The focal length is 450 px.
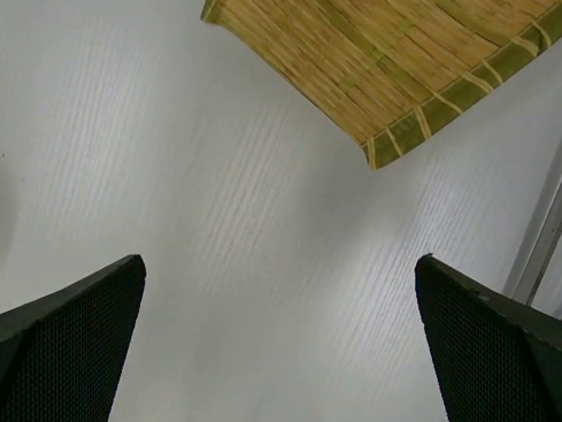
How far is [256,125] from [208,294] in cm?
11.2

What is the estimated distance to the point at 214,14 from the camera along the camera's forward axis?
0.773 ft

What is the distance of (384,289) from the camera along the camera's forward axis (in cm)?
27.0

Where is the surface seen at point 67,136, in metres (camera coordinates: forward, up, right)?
(0.293, 0.049, -0.139)

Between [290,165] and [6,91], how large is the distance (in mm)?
196

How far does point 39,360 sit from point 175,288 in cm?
21.2

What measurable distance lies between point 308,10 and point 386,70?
0.052 m

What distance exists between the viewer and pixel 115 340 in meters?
0.126

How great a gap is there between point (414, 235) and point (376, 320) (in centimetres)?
5.7

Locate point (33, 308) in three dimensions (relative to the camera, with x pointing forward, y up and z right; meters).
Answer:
(0.098, -0.021, -0.054)

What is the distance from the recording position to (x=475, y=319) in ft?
0.337

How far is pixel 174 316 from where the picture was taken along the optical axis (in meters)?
0.300

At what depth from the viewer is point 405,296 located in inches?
10.57

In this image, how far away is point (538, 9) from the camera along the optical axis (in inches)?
8.26

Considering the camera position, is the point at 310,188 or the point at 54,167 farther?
the point at 54,167

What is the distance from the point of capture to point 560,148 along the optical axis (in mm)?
238

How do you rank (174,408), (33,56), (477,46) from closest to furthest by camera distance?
(477,46) < (33,56) < (174,408)

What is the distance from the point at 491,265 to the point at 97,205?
247mm

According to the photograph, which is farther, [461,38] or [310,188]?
[310,188]

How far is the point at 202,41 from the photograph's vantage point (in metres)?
0.266

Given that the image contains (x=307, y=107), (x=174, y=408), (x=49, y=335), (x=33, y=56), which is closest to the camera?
(x=49, y=335)

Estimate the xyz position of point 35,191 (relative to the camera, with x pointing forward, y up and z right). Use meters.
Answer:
(0.304, 0.013, -0.166)
